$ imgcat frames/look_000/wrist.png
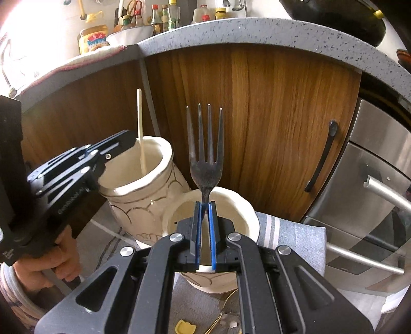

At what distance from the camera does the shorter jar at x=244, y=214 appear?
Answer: approx. 13.1 cm
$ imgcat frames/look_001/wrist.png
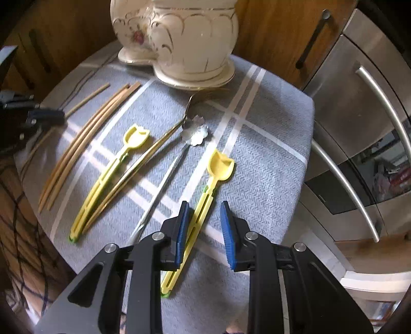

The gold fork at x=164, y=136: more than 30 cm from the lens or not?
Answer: no
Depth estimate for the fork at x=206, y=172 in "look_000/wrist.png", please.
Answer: approx. 13.0 cm
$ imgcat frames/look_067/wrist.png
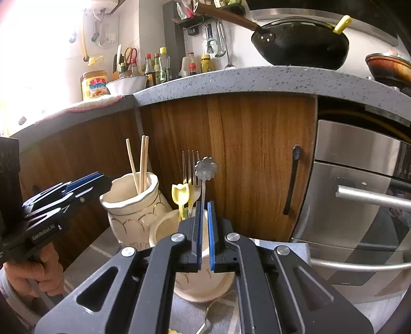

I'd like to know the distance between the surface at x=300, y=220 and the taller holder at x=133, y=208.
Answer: approx. 34.2 cm
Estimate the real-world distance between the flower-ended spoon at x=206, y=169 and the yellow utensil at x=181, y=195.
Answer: approx. 4.3 cm
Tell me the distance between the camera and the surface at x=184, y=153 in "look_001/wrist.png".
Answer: approx. 14.9 cm
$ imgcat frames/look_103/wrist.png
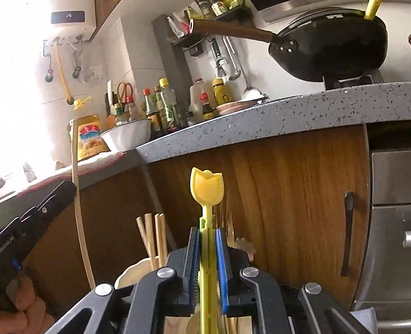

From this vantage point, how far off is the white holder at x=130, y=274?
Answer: approx. 20.4 cm
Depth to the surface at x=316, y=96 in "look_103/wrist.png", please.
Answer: approx. 20.1 cm
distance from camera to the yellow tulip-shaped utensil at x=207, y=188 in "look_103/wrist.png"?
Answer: approx. 13.3 cm
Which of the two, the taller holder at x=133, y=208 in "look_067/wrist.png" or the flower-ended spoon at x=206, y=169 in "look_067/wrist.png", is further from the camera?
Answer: the flower-ended spoon
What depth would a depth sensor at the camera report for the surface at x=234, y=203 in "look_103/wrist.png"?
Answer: approx. 36.4 cm
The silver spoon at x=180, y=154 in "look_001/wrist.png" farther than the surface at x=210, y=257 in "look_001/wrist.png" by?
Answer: approx. 2.7 cm
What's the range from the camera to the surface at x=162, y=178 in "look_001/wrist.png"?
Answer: approx. 13.8 cm
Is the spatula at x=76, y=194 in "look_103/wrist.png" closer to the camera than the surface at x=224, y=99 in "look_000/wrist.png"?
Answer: yes
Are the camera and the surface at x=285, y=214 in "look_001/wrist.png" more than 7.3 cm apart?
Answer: yes
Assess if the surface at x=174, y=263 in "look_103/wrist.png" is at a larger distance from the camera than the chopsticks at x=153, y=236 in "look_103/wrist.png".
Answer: no
